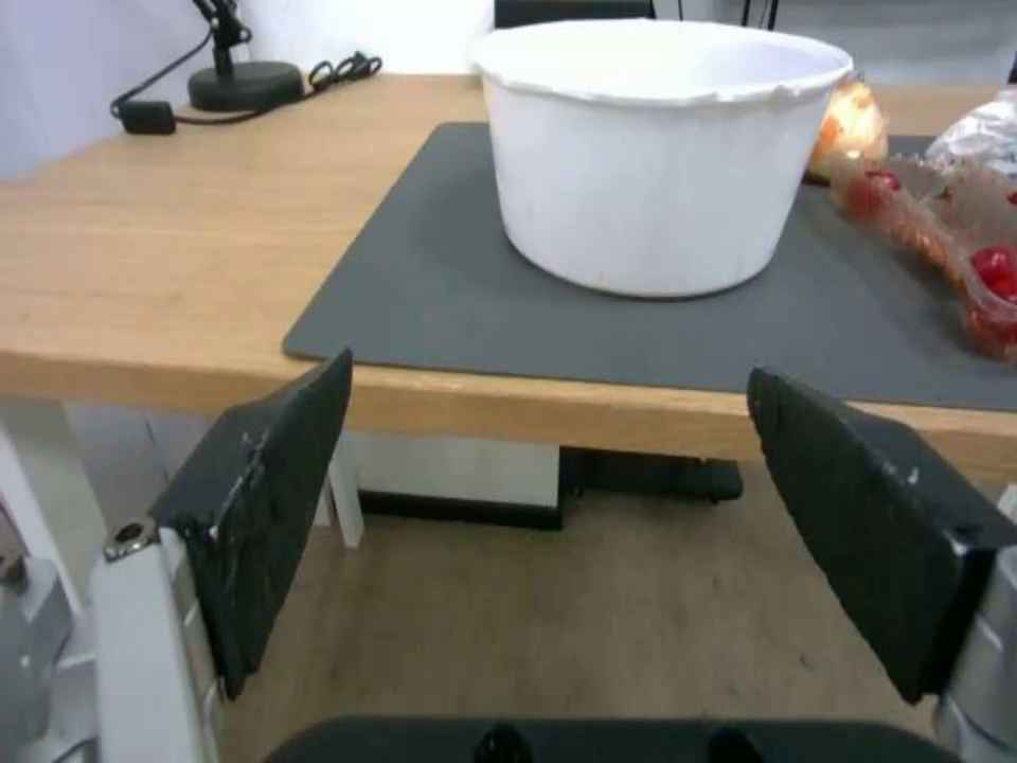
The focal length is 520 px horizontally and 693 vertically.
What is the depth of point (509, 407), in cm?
26.9
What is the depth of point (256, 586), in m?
0.086
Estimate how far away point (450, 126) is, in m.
0.589
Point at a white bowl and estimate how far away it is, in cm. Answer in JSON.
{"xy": [652, 141], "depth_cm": 25.7}
